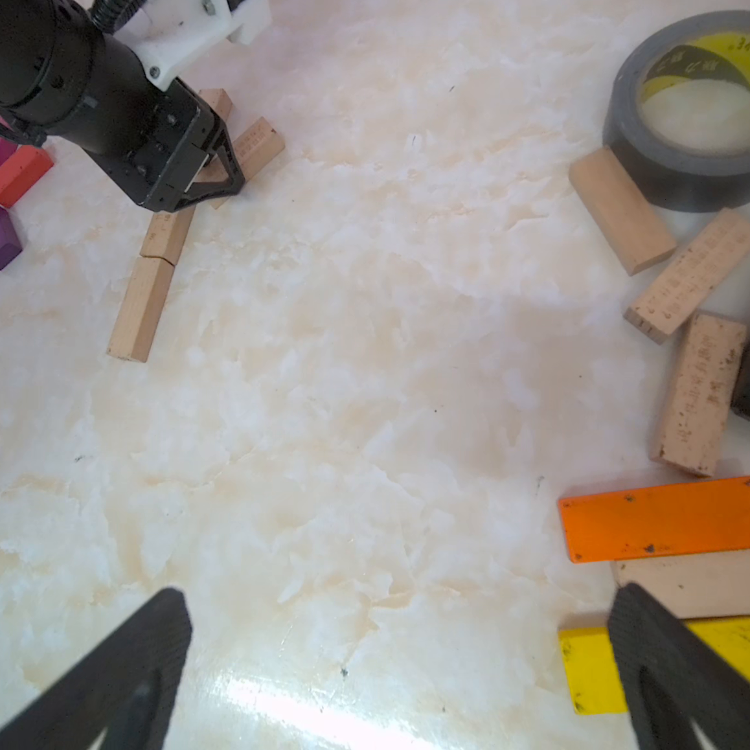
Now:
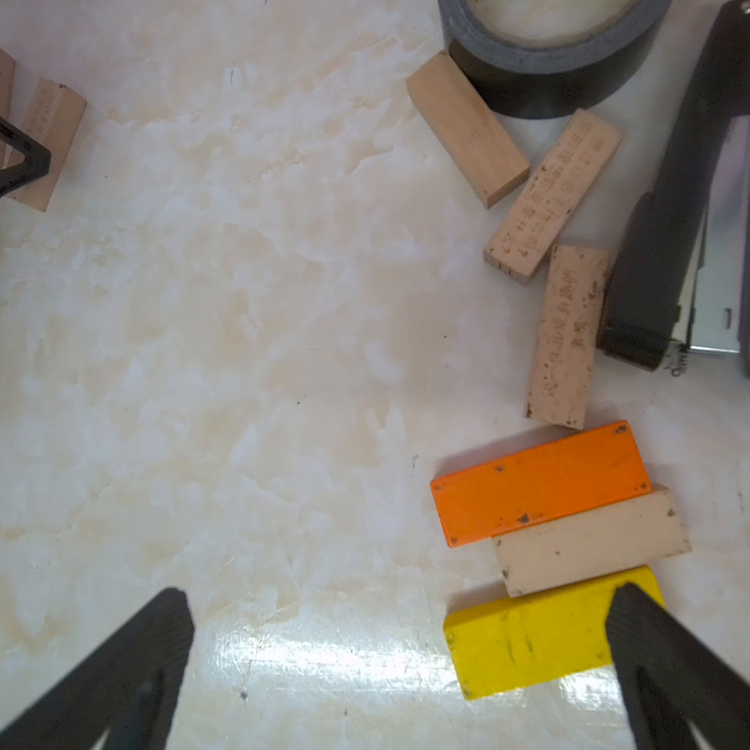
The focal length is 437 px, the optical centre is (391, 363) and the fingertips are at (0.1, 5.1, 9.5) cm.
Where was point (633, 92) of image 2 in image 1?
out of view
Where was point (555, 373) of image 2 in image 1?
[690, 422]
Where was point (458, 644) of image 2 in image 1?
[574, 655]
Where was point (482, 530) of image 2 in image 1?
[607, 552]
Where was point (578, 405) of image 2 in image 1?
[709, 453]
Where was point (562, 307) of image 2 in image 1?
[700, 367]
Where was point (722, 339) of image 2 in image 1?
out of view
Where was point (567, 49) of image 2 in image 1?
[723, 159]
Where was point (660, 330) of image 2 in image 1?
out of view
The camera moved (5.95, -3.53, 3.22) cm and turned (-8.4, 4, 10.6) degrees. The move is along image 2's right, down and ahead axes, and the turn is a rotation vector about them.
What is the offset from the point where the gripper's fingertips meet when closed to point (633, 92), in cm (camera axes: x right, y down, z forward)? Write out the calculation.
In image 1: out of view, so can't triangulate
Depth ≈ 21.2 cm
Right of the camera ≈ 11.8 cm
Down from the camera ≈ -12.3 cm
Offset = (right, down, depth) - fingertips = (11.8, -12.3, 21.2) - (0.1, 5.1, 9.5) = (11.7, -17.4, 11.7) cm
Would closing now pinch that exact spot? no
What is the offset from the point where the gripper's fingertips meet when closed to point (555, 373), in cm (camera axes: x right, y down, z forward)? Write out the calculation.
In image 1: (690, 422)
Lens distortion: small
With the camera's turn undone = (690, 422) rotated by (8.4, -4, -10.6) degrees = (647, 306)
Disparity in x = 647 - 555 = 92 px
Pixels from centre = 647 - 391 = 256 px
Depth = (focal length × move right - pixels from centre × move ahead) / disparity = (437 × 5.95 - 256 × 3.22) / 92 = (2600.15 - 824.32) / 92 = 1775.83 / 92 = 19.3 cm
Right of the camera = (x - centre x) × depth / focal length = (555 - 391) × 19.3 / 437 = 7.2 cm
Down from the camera = (y - centre y) × depth / focal length = (373 - 363) × 19.3 / 437 = 0.4 cm
Offset = (right, down, depth) - fingertips = (7.2, 0.4, 19.3) - (0.1, 5.1, 9.5) = (7.1, -4.7, 9.8) cm
Would closing now pinch that exact spot? no
